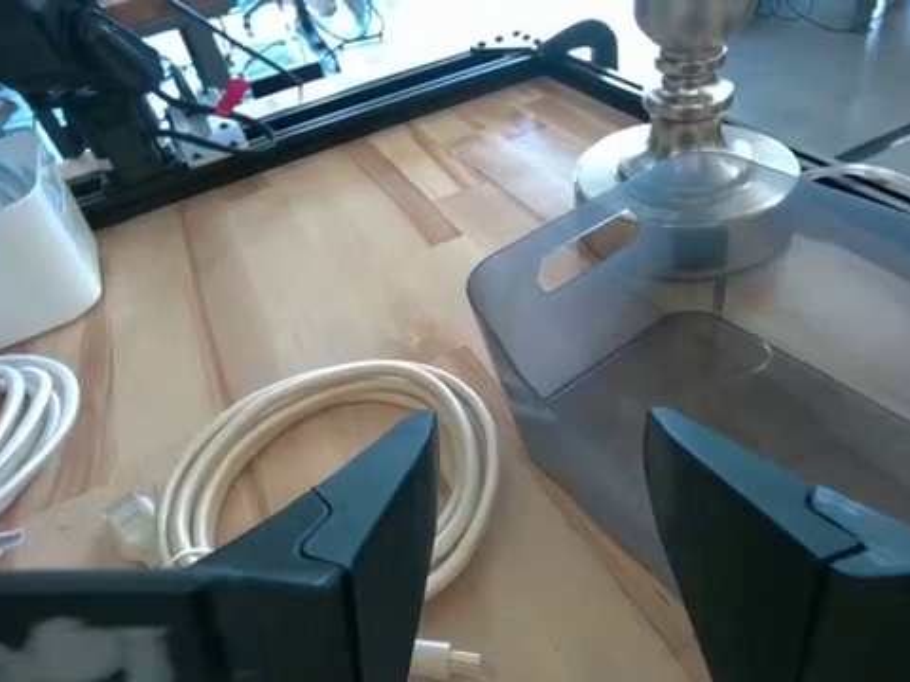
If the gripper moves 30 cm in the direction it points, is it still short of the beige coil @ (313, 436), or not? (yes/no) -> no
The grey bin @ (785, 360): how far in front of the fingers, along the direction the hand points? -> Close to 16.8 cm.
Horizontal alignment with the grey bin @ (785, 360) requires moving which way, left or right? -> Right.
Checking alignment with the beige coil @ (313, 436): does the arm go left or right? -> Confirmed: left.
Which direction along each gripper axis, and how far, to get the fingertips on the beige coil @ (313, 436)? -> Go 9.8 cm left, 9.0 cm down and 16.2 cm forward.
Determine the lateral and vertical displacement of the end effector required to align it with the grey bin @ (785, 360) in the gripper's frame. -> The alignment correction needed for the grey bin @ (785, 360) in the gripper frame is 12.3 cm right and 5.3 cm down.
